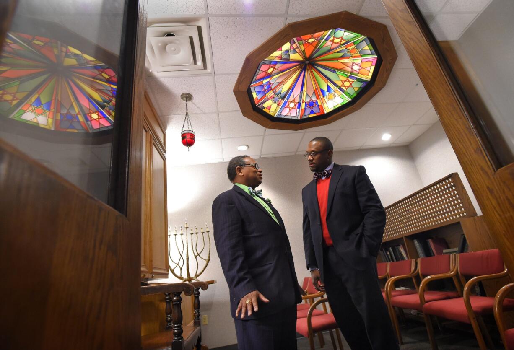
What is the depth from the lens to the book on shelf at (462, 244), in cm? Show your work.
Edge pixels: (464, 234), (459, 253)
Actual size parallel to the image plane ≈ 22.2 cm
Size in pixels = sqrt((464 - 459)^2 + (253 - 234)^2) = 20 px
Focal length ≈ 270 px
Depth = focal length * actual size / size in pixels = 270 * 22.2 / 20 = 299.7 cm
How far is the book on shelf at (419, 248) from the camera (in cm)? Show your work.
Edge pixels: (416, 239), (423, 257)
Actual size parallel to the image plane ≈ 26.6 cm
Size in pixels = sqrt((423 - 416)^2 + (257 - 239)^2) = 19 px
Depth = focal length * actual size / size in pixels = 270 * 26.6 / 19 = 378.0 cm
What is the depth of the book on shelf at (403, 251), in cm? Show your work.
Edge pixels: (400, 244), (406, 259)
Actual size parallel to the image plane ≈ 23.0 cm
Size in pixels = sqrt((406 - 400)^2 + (259 - 244)^2) = 16 px
Depth = focal length * actual size / size in pixels = 270 * 23.0 / 16 = 388.1 cm
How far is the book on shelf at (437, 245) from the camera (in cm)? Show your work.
Edge pixels: (429, 246), (448, 246)
Actual size parallel to the image plane ≈ 23.9 cm
Size in pixels = 448 - 429 = 19 px
Depth = focal length * actual size / size in pixels = 270 * 23.9 / 19 = 339.6 cm
